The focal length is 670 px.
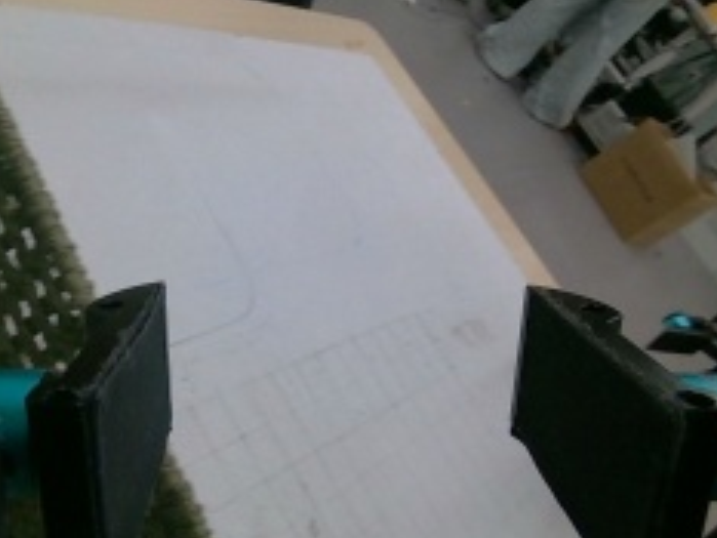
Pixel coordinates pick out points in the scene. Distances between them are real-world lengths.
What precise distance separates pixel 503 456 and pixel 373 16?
2.507m

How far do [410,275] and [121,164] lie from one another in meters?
0.233

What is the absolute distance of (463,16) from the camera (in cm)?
355.2

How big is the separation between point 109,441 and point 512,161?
2.877 m

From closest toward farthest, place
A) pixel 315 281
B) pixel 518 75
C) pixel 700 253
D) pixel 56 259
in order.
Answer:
pixel 56 259 → pixel 315 281 → pixel 518 75 → pixel 700 253

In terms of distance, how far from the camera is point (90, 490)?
67 millimetres

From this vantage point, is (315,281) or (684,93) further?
(684,93)

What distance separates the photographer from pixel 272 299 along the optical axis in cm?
38.8

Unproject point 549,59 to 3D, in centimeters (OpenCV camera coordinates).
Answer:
(90.1, -100.2, 338.2)

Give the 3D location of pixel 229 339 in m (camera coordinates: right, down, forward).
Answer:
(-0.069, 0.037, 0.347)

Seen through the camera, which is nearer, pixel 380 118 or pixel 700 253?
pixel 380 118

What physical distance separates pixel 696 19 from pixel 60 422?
176.81 inches

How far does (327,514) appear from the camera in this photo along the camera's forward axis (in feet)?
1.073

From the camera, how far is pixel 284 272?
1.345 ft

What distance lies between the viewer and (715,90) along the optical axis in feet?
11.829

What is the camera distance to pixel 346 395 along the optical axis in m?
0.386

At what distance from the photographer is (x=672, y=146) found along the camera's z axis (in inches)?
121.29
